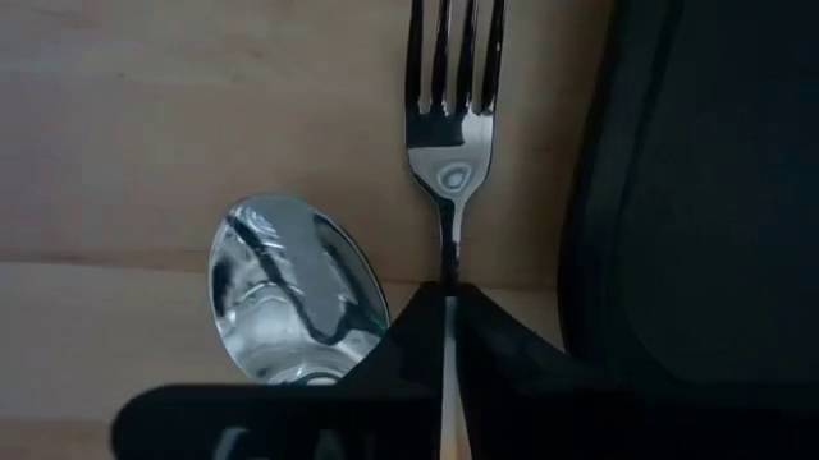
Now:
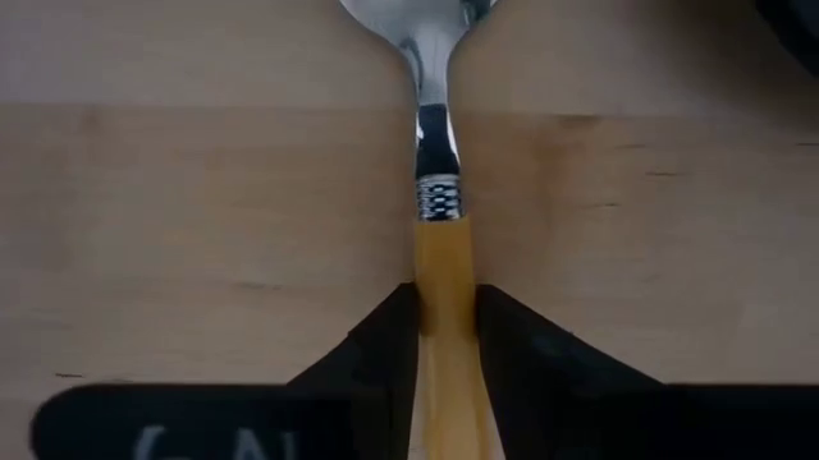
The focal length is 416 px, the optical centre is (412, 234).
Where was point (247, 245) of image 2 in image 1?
out of view
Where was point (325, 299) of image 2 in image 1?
out of view
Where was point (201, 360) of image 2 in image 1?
out of view
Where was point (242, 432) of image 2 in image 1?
on the gripper
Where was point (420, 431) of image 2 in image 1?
out of view
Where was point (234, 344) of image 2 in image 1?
out of view
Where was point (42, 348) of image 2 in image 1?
out of view
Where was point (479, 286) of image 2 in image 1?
on the gripper
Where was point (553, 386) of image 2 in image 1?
on the gripper
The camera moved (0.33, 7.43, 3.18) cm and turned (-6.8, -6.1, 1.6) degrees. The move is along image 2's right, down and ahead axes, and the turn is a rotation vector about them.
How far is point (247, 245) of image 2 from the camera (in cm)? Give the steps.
Match in image 1: out of view, so can't triangulate
Depth by eye ≈ 11.0 cm
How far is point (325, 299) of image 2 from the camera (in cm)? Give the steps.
Match in image 1: out of view, so can't triangulate
Depth by eye ≈ 11.5 cm
